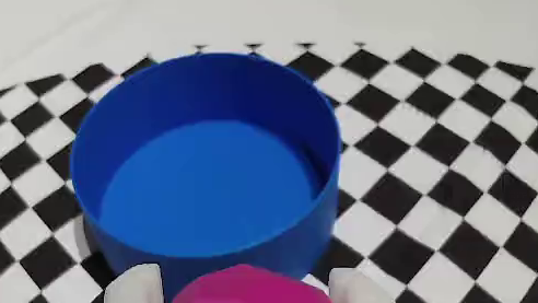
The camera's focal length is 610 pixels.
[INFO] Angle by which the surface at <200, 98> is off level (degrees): 89
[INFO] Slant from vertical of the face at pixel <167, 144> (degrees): 88
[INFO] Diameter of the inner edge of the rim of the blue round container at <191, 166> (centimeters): 9.8
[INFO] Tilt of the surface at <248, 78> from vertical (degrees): 2
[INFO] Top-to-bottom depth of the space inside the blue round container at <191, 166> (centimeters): 4.0
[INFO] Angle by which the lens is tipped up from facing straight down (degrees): 41
